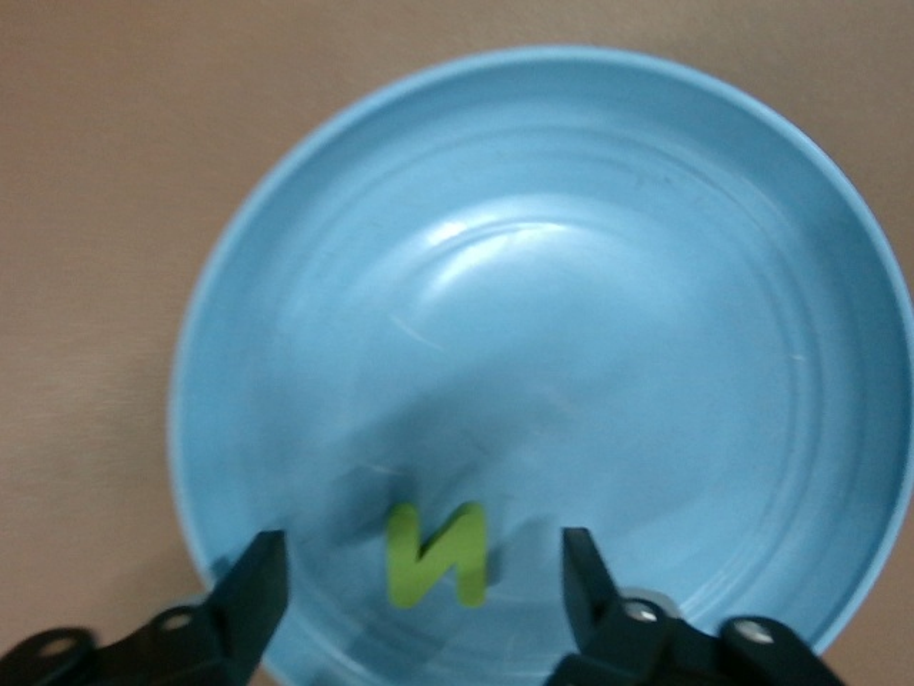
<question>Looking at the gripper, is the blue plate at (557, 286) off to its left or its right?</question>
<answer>Right.</answer>
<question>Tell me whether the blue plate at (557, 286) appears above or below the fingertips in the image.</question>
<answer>Above.</answer>
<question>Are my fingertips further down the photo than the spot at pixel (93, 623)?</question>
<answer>No.</answer>
